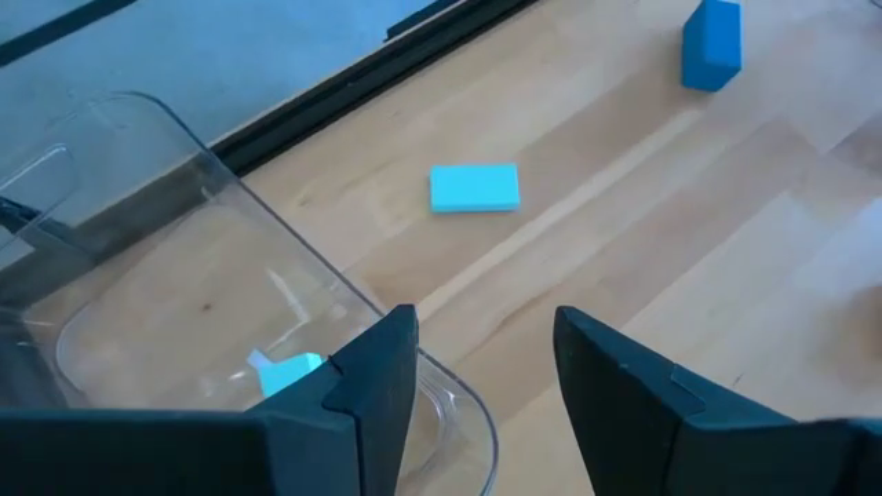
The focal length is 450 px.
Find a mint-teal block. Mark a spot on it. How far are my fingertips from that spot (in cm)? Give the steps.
Where the fingertips would meet: at (486, 331), depth ≈ 11.0 cm
Mint-teal block: at (470, 188), depth ≈ 31.3 cm
Ahead = object depth - fingertip depth = 31.3 - 11.0 = 20.3 cm
Right of the fingertips ≈ 0.8 cm
Down from the fingertips ≈ -6.5 cm
Distance = √(ahead² + right² + down²) = √(20.3² + 0.8² + (-6.5)²) = 21.3 cm
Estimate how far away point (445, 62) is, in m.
0.360
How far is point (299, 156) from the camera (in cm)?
32.8
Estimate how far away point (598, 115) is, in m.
0.351
